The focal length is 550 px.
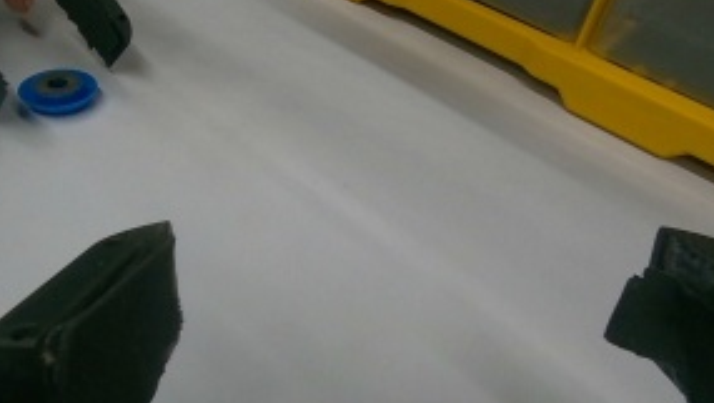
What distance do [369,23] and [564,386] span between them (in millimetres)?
226

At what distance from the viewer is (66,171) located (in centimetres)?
19.5

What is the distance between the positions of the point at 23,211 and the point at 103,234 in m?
0.029

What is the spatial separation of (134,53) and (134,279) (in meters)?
0.213

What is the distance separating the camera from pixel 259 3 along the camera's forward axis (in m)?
0.313

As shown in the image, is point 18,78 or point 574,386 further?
point 18,78

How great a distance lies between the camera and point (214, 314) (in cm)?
15.9

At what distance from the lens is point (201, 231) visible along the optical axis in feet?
0.597

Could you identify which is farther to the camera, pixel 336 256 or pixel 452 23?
pixel 452 23

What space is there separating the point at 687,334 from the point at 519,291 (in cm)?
10.1

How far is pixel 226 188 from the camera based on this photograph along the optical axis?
199 millimetres

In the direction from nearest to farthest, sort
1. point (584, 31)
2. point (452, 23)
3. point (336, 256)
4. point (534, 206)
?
1. point (336, 256)
2. point (534, 206)
3. point (584, 31)
4. point (452, 23)

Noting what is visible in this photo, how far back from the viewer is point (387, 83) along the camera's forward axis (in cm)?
26.7

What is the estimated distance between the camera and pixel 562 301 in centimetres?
17.9

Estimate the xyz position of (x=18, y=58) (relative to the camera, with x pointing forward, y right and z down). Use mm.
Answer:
(243, -151, -64)

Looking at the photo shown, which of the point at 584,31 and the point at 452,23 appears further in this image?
the point at 452,23

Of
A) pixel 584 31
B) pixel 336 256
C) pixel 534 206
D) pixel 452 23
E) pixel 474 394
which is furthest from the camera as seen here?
pixel 452 23

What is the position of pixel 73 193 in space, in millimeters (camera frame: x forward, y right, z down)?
(187, -98, -3)

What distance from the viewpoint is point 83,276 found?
0.073 metres

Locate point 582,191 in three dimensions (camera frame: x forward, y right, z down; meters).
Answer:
(0.224, 0.092, -0.004)

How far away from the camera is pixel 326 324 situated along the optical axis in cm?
16.2

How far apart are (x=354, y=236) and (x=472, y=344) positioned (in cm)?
5.4

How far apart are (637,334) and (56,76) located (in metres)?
0.228
